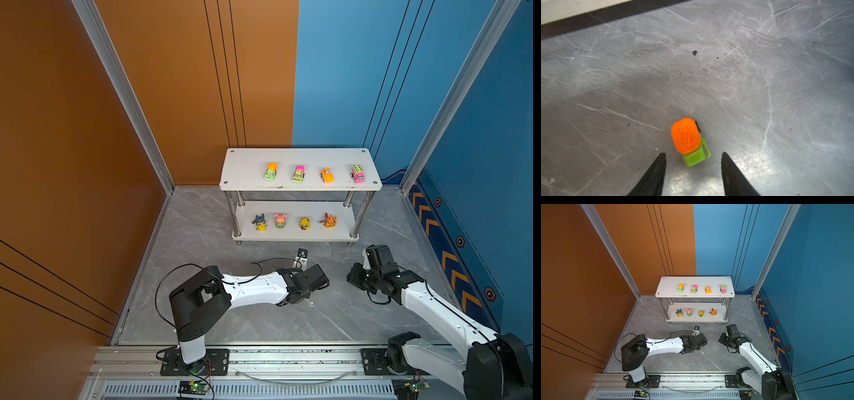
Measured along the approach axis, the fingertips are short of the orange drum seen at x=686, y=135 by 1.6 centimeters.
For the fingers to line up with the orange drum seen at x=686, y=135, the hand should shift 0.6 centimeters to the left.
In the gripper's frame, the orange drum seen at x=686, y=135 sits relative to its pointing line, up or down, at 1.0 centimeters up.
